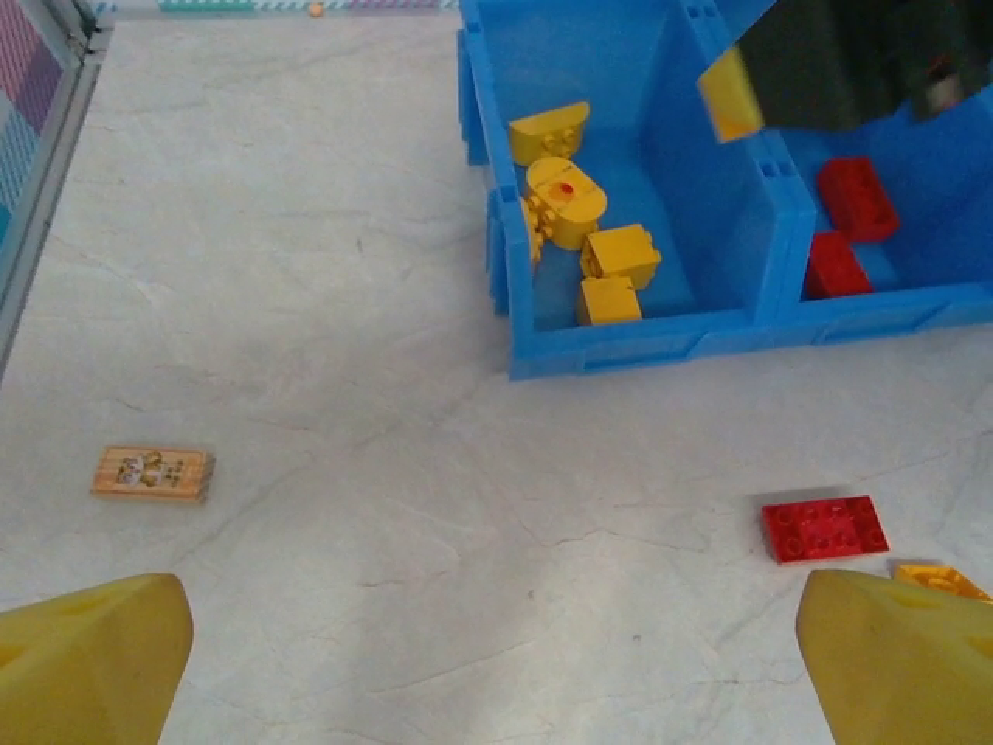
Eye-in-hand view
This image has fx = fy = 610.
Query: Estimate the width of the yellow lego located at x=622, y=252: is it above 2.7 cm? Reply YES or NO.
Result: YES
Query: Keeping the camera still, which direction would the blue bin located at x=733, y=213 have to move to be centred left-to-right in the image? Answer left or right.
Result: Left
